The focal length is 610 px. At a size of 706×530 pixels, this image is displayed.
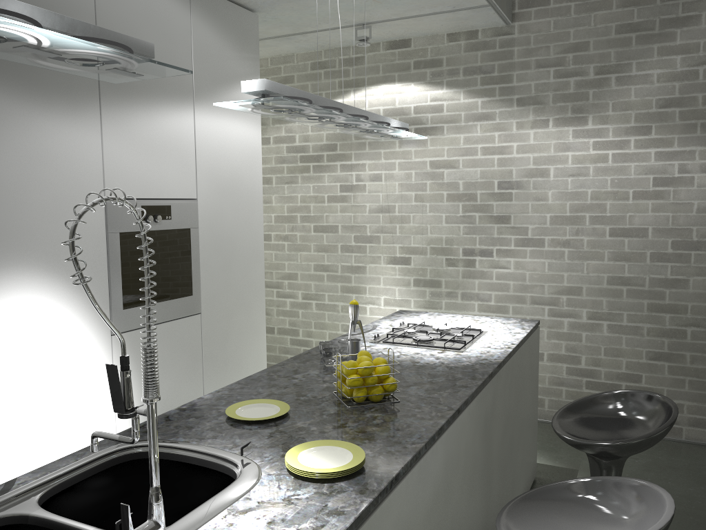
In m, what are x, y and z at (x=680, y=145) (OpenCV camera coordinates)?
(2.21, -0.80, 4.13)

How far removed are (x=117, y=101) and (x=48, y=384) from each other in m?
1.43

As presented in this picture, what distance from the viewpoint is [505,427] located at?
286 cm

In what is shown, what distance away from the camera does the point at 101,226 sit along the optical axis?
3.06 metres

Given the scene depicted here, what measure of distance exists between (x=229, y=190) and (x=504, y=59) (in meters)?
2.29

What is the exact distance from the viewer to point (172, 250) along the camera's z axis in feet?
11.5

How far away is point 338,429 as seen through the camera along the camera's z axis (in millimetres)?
1923

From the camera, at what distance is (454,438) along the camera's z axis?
2080 mm

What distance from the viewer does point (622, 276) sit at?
437cm

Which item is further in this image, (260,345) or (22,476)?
(260,345)

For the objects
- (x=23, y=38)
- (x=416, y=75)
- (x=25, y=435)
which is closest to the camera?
(x=23, y=38)

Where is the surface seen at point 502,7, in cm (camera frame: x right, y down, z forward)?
(103, -178, 423)

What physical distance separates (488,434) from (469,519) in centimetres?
37

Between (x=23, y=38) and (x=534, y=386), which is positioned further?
(x=534, y=386)

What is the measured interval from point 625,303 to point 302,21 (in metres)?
3.09

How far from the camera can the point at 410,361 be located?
2.73 meters

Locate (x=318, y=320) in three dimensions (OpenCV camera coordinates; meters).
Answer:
(-0.31, 0.50, 5.50)

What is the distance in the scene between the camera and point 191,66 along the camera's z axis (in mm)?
3616

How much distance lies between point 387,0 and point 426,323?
211cm

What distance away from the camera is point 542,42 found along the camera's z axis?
14.6 ft

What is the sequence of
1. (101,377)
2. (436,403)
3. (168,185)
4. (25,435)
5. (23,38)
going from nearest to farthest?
(23,38)
(436,403)
(25,435)
(101,377)
(168,185)

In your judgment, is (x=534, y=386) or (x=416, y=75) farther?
(x=416, y=75)

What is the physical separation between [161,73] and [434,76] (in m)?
3.53
